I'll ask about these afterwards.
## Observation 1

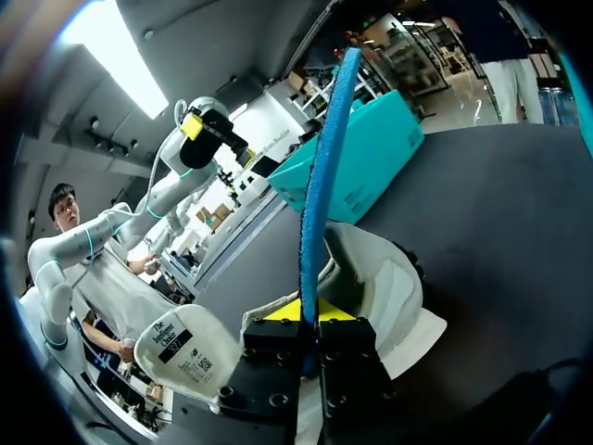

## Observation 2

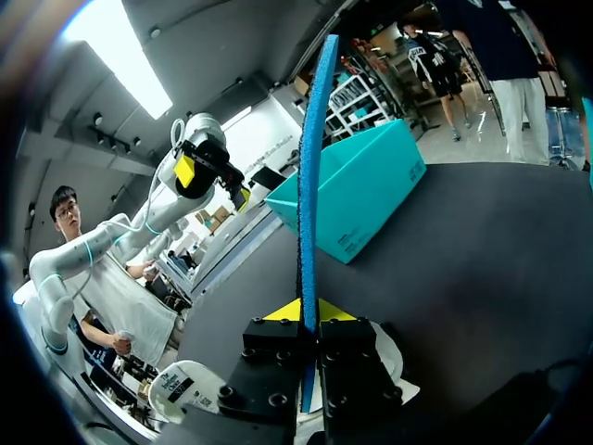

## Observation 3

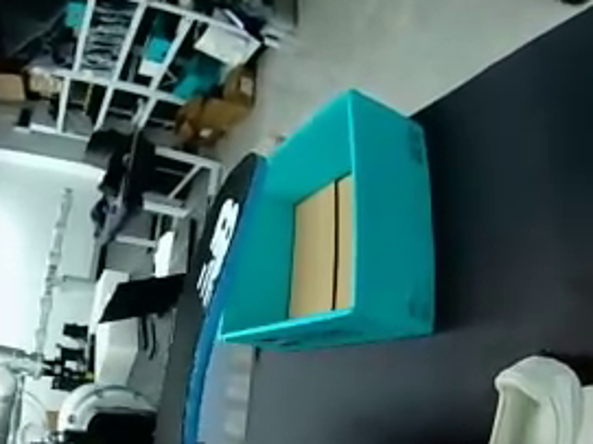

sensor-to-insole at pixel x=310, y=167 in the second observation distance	72 mm
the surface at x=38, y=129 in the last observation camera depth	4505 mm
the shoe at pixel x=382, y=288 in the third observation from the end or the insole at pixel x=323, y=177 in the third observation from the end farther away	the shoe
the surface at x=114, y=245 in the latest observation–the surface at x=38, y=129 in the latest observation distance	1660 mm
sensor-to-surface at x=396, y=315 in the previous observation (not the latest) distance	203 mm
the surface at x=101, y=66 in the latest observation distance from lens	3621 mm
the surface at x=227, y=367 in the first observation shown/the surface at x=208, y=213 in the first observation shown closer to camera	the surface at x=227, y=367 in the first observation shown
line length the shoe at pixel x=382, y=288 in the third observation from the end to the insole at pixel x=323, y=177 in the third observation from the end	83 mm
